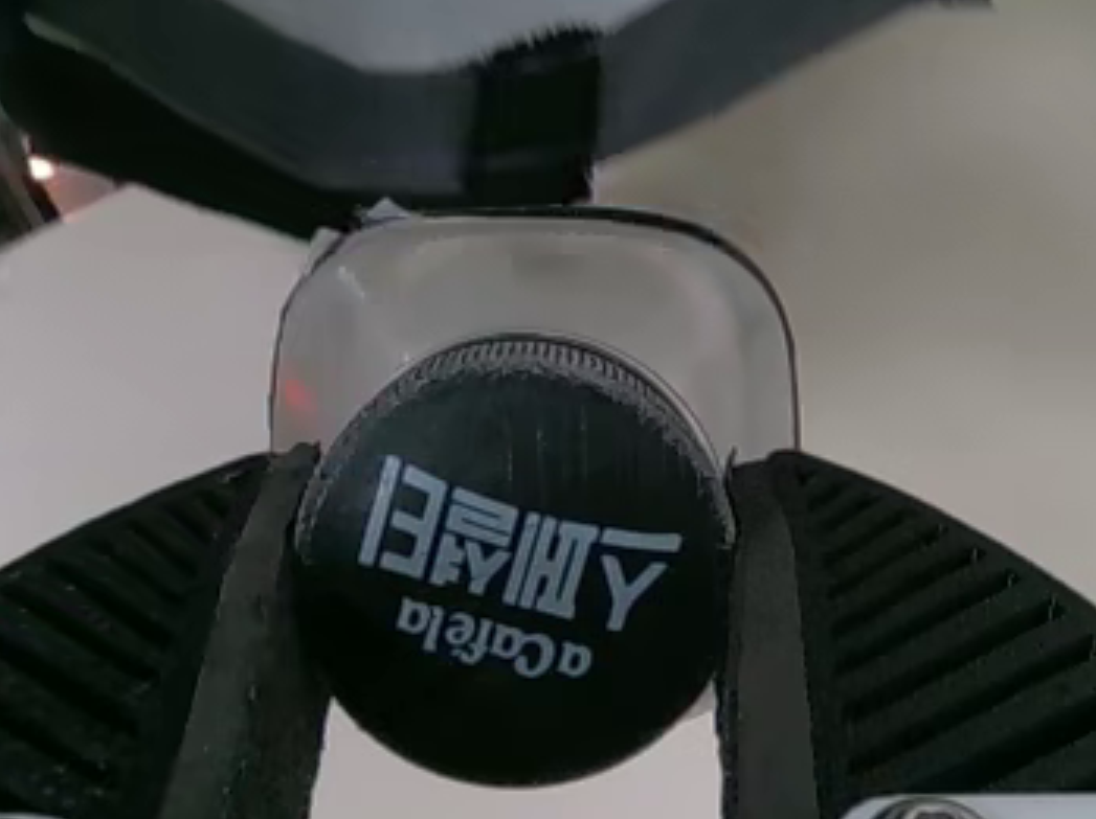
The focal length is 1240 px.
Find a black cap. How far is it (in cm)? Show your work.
Position in the image: (519, 516)
Endpoints: (299, 560), (727, 560)
Apparent size = 727 - 299 = 428 px
Real size ~ 3.6 cm
Depth = focal length * real size / apparent size = 1240 * 3.6 / 428 = 10.4 cm
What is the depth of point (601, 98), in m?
0.234
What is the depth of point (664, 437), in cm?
10.4
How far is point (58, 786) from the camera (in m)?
0.076
